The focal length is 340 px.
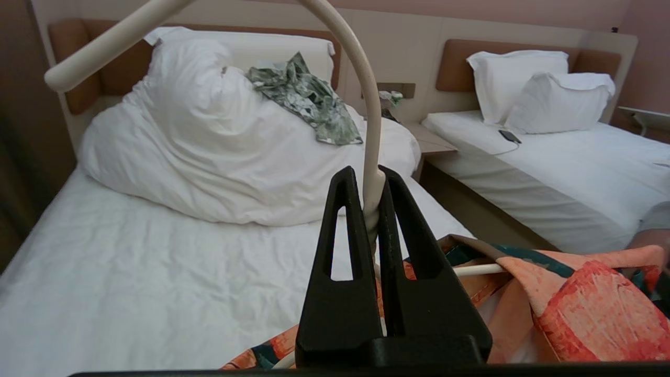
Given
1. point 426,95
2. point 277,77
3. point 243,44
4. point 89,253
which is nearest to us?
point 89,253

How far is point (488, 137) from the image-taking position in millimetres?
1771

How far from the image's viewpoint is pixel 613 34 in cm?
214.4

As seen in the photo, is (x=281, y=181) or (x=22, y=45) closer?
(x=281, y=181)

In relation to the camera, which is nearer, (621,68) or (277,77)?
(277,77)

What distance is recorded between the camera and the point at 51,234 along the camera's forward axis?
0.844 metres

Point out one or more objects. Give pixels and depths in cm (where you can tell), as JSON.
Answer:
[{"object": "hanger", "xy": [366, 94]}, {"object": "shirt", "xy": [581, 303]}, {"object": "nightstand", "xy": [432, 144], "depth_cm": 184.3}, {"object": "bunched white duvet", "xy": [220, 146], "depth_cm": 92.0}, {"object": "green-and-white garment", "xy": [309, 99], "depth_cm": 98.5}]

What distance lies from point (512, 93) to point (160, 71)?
5.886 feet

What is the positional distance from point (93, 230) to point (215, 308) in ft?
1.417

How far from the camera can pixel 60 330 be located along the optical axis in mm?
637

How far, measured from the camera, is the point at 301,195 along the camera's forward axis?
95.5 centimetres

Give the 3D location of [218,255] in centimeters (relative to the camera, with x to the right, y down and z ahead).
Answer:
(-29.2, 14.9, 84.6)

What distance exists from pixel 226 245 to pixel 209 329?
25.4cm

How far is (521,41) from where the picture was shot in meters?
2.111

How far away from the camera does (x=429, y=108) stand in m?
2.110

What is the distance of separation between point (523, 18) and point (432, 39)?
655 mm

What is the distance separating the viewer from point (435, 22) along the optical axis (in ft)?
6.108

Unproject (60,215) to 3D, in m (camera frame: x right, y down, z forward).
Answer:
(-0.741, 0.053, 0.909)
